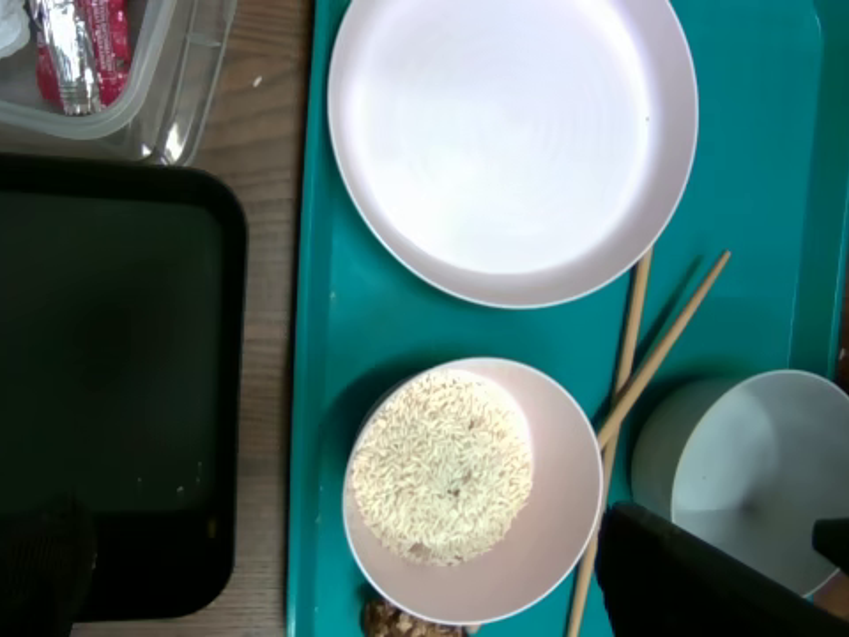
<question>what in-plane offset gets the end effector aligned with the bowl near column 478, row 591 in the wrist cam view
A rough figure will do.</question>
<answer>The offset is 6 cm right and 16 cm down.</answer>
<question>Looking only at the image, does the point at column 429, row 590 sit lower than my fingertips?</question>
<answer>Yes.</answer>
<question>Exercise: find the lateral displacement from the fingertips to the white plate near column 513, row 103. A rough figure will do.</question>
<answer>Close to 8 cm right.</answer>
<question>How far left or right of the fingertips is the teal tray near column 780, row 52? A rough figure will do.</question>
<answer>About 24 cm right, I think.</answer>
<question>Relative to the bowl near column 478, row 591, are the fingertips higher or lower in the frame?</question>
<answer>In the frame, the fingertips appear higher than the bowl near column 478, row 591.</answer>
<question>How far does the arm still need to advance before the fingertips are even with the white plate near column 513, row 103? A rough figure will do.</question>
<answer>23 cm ahead.</answer>
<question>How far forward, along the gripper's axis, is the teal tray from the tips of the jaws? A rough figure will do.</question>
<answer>Around 28 cm to go.</answer>
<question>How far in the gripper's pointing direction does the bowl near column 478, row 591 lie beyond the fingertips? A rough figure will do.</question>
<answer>Something like 11 cm.</answer>
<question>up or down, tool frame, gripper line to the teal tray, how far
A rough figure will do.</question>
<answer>7 cm up in the wrist view.</answer>
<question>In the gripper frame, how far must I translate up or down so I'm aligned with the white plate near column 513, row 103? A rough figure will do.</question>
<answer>The white plate near column 513, row 103 is 4 cm up.</answer>
